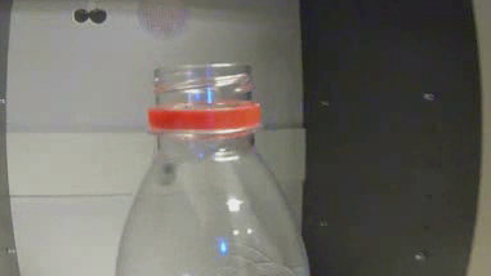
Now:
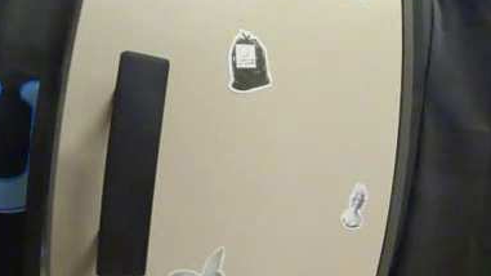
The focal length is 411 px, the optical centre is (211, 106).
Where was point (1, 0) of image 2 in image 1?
out of view
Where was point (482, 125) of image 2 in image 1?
out of view
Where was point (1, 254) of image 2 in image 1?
out of view
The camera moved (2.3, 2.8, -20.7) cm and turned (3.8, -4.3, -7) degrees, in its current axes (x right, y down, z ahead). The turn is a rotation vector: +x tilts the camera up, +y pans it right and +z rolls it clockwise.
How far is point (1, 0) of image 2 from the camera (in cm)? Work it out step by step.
Match in image 1: out of view, so can't triangulate
Estimated depth ≈ 74.3 cm
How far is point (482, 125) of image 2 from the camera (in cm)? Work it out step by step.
Match in image 1: out of view, so can't triangulate
Estimated depth ≈ 114.7 cm
